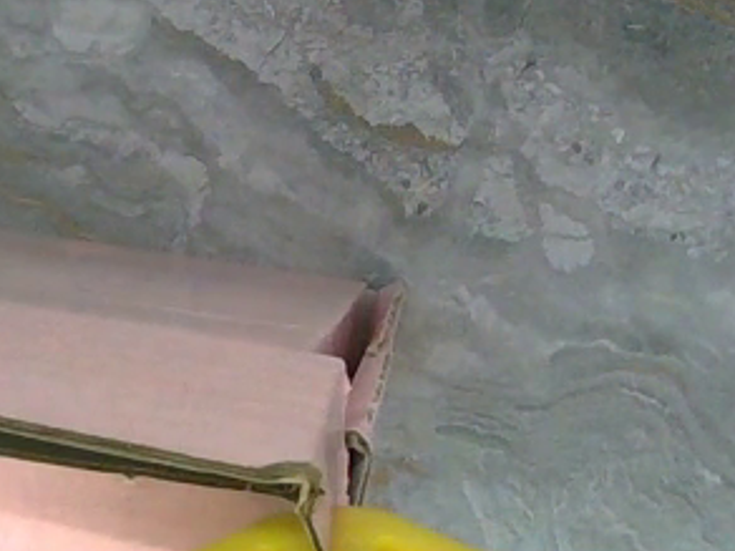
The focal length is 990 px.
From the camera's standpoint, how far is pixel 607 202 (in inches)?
9.17

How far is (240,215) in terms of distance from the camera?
0.776ft

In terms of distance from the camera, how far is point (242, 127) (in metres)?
0.236

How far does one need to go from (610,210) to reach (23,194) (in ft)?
0.466

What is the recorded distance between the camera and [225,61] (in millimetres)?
236

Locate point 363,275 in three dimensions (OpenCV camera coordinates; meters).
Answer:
(-0.001, 0.000, 0.236)

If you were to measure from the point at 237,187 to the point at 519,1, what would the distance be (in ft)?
0.266

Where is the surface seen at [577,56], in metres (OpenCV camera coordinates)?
(0.050, -0.052, 0.232)

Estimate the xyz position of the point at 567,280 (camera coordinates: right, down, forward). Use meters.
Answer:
(0.047, 0.001, 0.234)

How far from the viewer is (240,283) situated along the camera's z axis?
0.720 ft

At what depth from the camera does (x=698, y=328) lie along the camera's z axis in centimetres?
23.3

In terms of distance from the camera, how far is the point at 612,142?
0.233 m

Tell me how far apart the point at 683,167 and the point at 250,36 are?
4.23 inches

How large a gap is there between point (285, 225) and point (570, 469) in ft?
0.287

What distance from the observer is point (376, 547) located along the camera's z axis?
8.6cm

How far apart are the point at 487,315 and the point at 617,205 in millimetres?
40

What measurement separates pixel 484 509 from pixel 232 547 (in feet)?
0.523

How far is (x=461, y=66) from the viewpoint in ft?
0.766
